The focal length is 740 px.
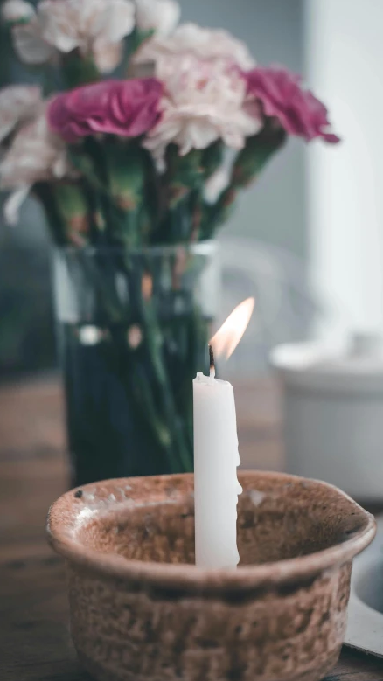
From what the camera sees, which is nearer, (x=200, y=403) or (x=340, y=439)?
(x=200, y=403)

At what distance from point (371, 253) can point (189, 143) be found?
123 inches

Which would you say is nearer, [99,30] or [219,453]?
[219,453]

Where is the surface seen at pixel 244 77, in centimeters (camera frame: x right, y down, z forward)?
(4, -22, 62)

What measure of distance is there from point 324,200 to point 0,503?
287 cm

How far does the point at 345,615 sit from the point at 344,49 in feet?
11.1

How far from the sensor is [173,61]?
0.60 metres

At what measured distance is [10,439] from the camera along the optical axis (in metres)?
1.04

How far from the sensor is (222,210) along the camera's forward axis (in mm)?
657

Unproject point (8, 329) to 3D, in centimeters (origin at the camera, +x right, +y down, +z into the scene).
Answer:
(-74, -5, 296)

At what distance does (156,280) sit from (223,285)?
210 centimetres

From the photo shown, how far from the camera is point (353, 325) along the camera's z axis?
10.2 ft

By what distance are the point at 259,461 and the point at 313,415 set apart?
20cm

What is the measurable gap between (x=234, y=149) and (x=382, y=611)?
0.39 metres

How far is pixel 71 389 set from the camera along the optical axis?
25.3 inches

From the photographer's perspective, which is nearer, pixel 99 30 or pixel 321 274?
pixel 99 30

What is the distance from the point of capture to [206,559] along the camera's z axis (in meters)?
0.36

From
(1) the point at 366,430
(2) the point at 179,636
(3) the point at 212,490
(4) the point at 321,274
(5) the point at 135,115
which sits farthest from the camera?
(4) the point at 321,274

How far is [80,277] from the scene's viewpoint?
0.64 meters

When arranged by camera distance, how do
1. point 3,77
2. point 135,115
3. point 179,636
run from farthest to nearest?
point 3,77, point 135,115, point 179,636

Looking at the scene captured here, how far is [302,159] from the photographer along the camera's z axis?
324cm

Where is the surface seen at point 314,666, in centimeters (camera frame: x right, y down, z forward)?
(5, 14, 32)

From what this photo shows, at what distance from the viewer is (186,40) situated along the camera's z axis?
24.6 inches
